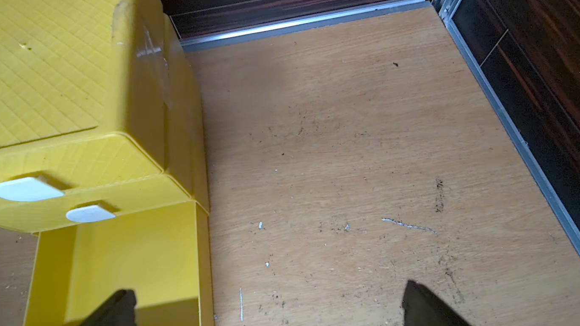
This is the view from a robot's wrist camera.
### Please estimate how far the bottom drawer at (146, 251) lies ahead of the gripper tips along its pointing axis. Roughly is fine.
Approx. 21 centimeters.

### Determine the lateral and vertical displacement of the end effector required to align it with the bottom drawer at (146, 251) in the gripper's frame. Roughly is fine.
Left 15 centimeters, down 20 centimeters.

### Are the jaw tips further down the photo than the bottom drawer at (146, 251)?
Yes.

